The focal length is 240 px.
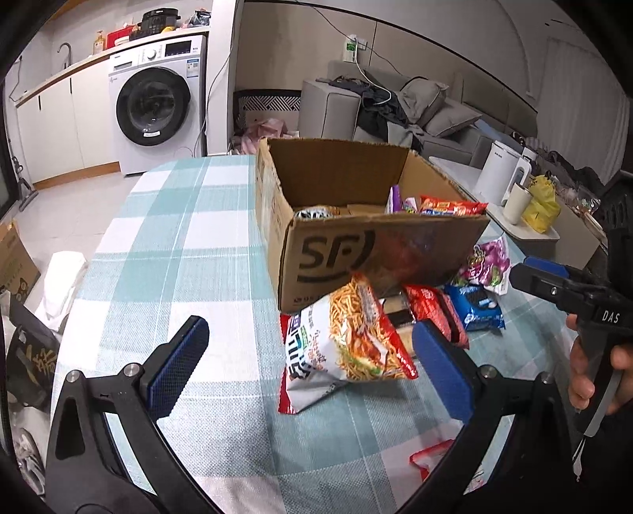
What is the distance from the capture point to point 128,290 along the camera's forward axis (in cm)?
23.3

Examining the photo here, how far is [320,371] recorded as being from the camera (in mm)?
160

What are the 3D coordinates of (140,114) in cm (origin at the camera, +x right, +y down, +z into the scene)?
(-120.2, -96.3, 119.8)

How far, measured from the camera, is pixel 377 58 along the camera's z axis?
1593 millimetres

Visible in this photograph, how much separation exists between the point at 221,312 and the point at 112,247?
0.221 metres

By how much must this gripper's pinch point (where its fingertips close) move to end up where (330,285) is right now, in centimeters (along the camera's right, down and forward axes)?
(1.9, -0.2, 9.4)

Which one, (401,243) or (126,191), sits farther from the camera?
(126,191)

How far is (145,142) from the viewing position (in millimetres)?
1345

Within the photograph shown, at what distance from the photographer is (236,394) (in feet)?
0.576

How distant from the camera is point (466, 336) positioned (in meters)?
0.212

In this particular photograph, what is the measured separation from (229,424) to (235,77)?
2.170m

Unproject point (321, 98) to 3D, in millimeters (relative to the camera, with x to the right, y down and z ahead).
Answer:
(75, -987, 1351)

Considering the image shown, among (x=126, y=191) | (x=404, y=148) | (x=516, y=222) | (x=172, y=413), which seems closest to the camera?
(x=172, y=413)

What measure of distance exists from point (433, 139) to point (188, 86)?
1786mm

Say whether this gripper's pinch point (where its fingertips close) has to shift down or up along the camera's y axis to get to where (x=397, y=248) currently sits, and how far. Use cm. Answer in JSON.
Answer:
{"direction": "up", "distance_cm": 3.6}

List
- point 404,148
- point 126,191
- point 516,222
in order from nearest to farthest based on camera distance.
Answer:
point 404,148
point 516,222
point 126,191

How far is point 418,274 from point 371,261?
0.278ft

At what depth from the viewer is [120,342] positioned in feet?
0.602

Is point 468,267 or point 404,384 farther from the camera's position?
point 468,267

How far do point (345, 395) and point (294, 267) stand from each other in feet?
0.409

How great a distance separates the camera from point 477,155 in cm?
156.5

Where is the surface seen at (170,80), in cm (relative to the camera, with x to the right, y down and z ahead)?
(-89.6, -108.8, 106.8)

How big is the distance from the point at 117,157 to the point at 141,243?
1886 mm

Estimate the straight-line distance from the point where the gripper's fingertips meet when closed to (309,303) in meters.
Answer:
0.108

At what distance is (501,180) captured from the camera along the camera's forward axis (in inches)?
30.10

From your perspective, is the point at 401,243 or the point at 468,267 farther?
the point at 468,267

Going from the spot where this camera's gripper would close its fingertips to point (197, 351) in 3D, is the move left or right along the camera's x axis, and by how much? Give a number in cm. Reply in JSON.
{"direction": "left", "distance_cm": 5.0}
